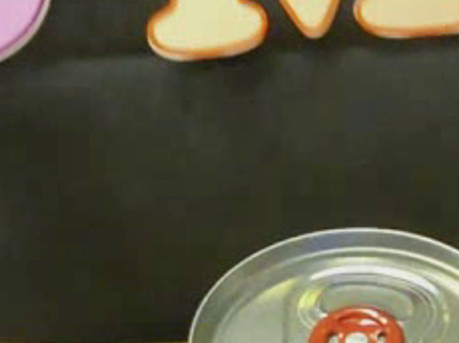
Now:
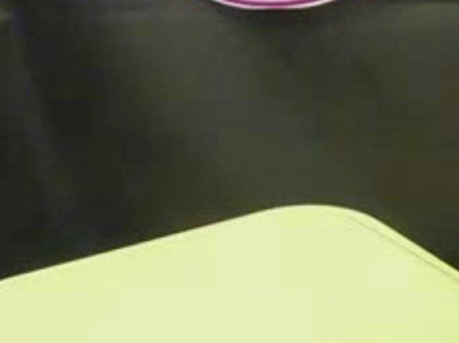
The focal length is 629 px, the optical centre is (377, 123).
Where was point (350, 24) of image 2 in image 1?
[19, 85]
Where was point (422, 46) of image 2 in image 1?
[92, 103]
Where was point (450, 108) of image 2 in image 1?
[115, 167]
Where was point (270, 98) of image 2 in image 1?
out of view
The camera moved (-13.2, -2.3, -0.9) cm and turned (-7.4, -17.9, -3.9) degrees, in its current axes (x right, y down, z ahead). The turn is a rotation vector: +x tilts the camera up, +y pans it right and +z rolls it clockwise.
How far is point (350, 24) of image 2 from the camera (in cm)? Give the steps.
In image 1: (19, 85)
Lens distortion: too large to triangulate
Estimated depth ~ 58.5 cm
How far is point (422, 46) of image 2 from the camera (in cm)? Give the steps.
In image 1: (92, 103)
Lens distortion: too large to triangulate
Estimated depth ~ 58.6 cm
